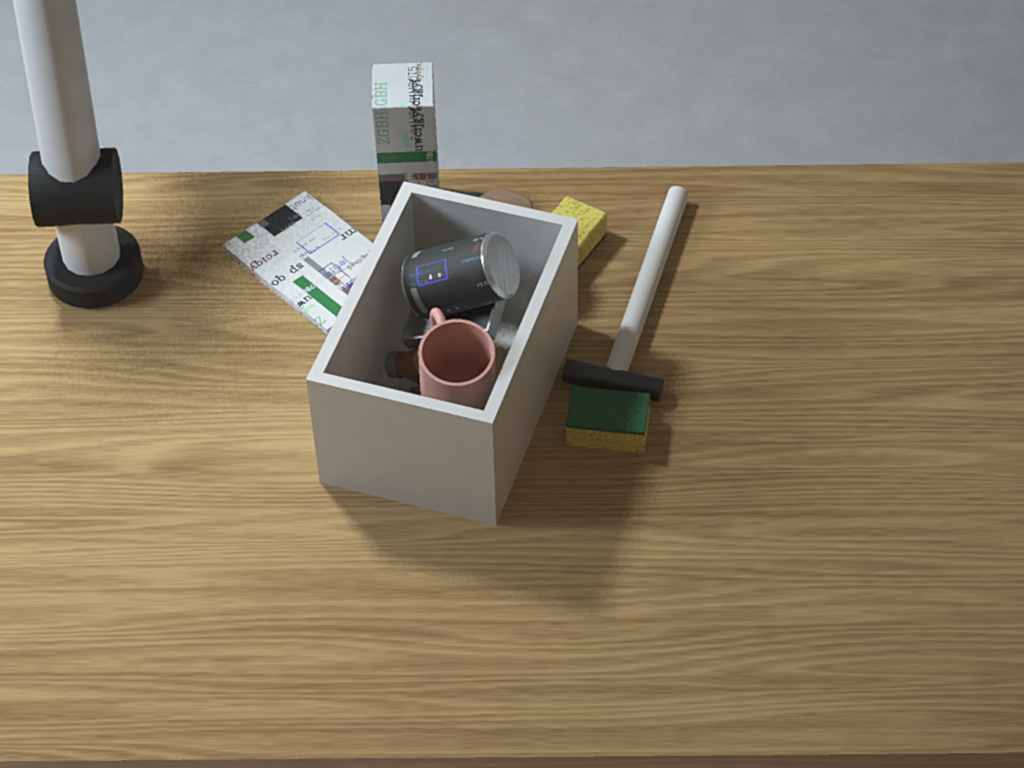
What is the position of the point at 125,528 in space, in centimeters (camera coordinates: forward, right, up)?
(244.1, -41.0, -15.3)

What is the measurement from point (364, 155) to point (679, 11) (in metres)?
0.625

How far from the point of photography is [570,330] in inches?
101.96

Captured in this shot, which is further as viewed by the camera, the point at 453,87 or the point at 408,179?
the point at 453,87

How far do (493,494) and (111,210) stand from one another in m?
0.544

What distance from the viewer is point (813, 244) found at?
8.842 ft

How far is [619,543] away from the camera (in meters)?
2.417

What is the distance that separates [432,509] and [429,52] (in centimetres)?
157.0

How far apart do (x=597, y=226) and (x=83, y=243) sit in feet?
1.929

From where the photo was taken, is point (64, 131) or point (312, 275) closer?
point (64, 131)

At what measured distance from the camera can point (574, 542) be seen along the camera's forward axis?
7.937 ft

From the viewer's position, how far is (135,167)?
12.108 feet

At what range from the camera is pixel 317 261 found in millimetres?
2676

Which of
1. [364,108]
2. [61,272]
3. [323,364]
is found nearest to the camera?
[323,364]

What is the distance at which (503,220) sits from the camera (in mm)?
2509

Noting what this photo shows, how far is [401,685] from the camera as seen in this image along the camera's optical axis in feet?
7.569

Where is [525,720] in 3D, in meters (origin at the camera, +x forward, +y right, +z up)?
(2.278, 0.013, -0.333)
